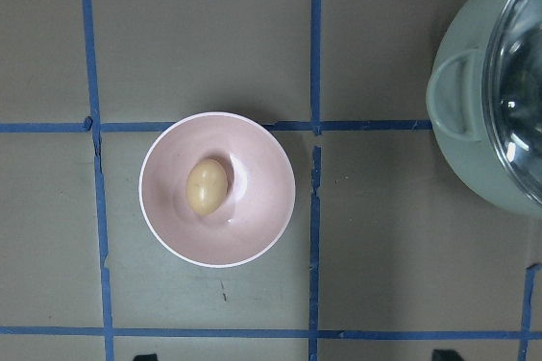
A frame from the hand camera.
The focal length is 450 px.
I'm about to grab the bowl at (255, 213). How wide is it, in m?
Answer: 0.147 m
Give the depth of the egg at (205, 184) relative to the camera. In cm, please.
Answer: 44.5 cm
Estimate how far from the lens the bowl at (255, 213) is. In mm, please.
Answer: 470 mm
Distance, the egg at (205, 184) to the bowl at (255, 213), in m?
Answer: 0.063 m
